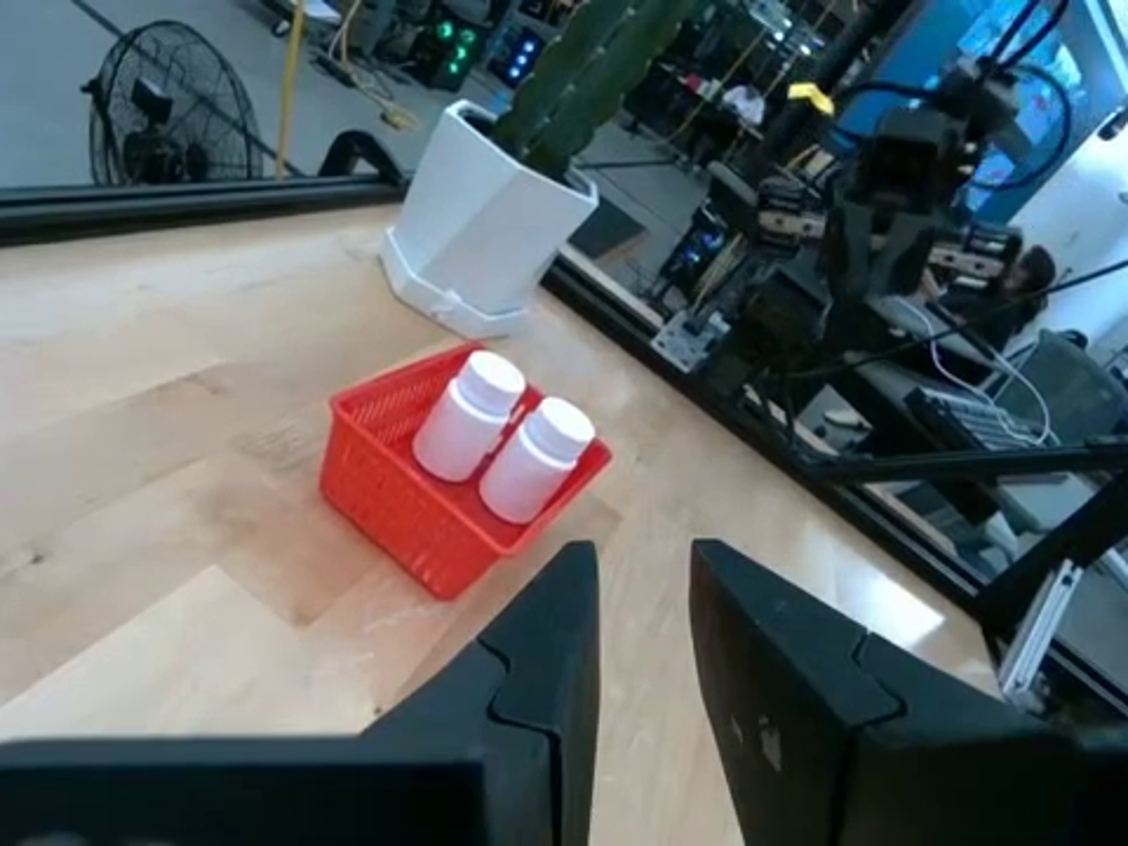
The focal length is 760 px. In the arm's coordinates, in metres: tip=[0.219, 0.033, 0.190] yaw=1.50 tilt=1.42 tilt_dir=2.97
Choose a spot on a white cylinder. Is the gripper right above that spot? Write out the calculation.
White cylinder: pixel (459, 433)
Where the gripper would land: below the picture
Gap right in the picture ≈ 0.019 m
Gap up in the picture ≈ 0.280 m
Picture right, in the arm's axes = (cos(yaw), sin(yaw)) = (cos(1.50), sin(1.50)) = (0.071, 0.997)
Picture up, in the arm's axes = (-sin(yaw), cos(yaw)) = (-0.997, 0.071)
Move = gap right · picture right + gap up · picture up = 0.019 · (0.071, 0.997) + 0.280 · (-0.997, 0.071) = (-0.278, 0.039) m
Target = tip + move = (0.219, 0.033) + (-0.278, 0.039) = (-0.059, 0.072) m
Length of the move = √((-0.278)² + 0.039²) = 0.281 m
Lined up (within 0.02 m)? 0.281 ≥ 0.02, so no
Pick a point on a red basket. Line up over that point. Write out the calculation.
Red basket: pixel (424, 515)
Where the gripper would land: below the picture
Gap right in the picture ≈ 0.013 m
Gap up in the picture ≈ 0.197 m
Picture right, in the arm's axes = (cos(yaw), sin(yaw)) = (cos(1.50), sin(1.50)) = (0.071, 0.997)
Picture up, in the arm's axes = (-sin(yaw), cos(yaw)) = (-0.997, 0.071)
Move = gap right · picture right + gap up · picture up = 0.013 · (0.071, 0.997) + 0.197 · (-0.997, 0.071) = (-0.195, 0.027) m
Target = tip + move = (0.219, 0.033) + (-0.195, 0.027) = (0.024, 0.060) m
Length of the move = √((-0.195)² + 0.027²) = 0.197 m
Already lined up (within 0.02 m)? 0.197 ≥ 0.02, so no
